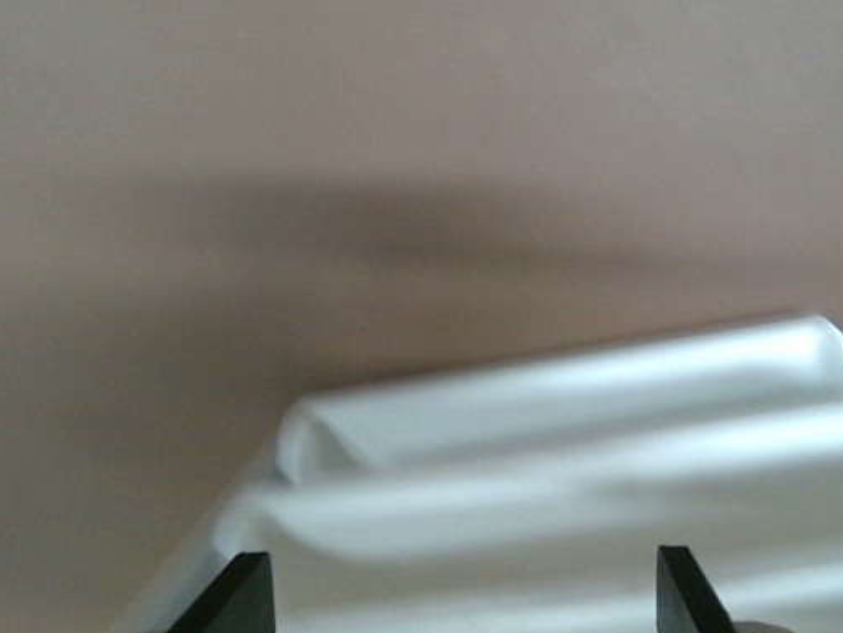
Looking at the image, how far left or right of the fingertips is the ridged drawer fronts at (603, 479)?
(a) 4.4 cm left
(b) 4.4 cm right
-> (b) 4.4 cm right
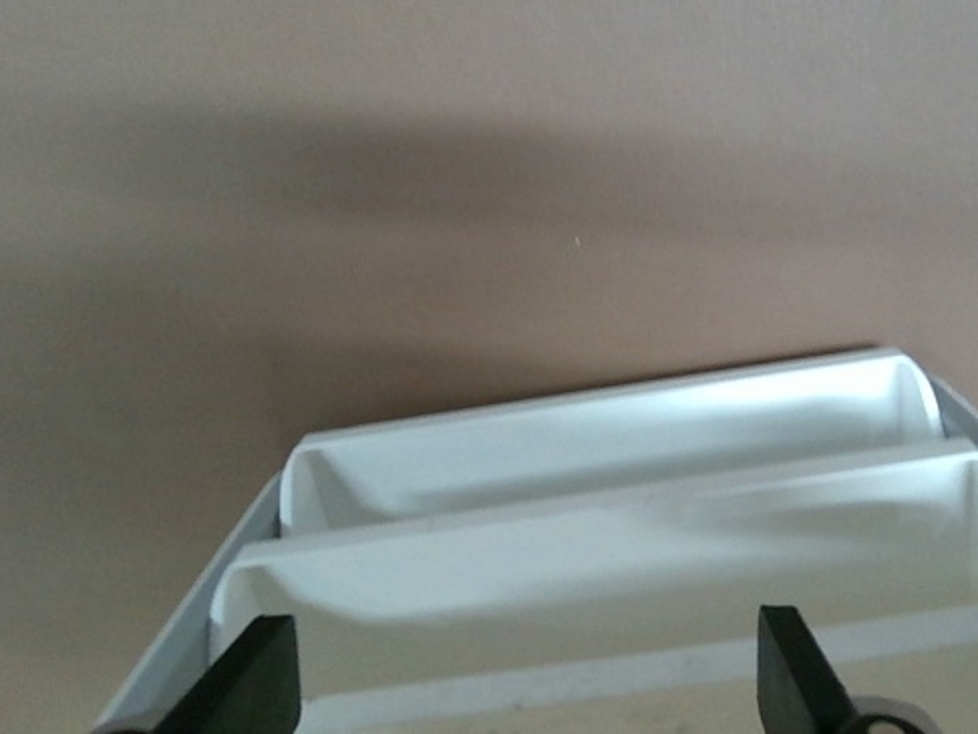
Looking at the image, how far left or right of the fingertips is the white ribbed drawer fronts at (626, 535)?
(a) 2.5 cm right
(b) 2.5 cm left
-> (a) 2.5 cm right
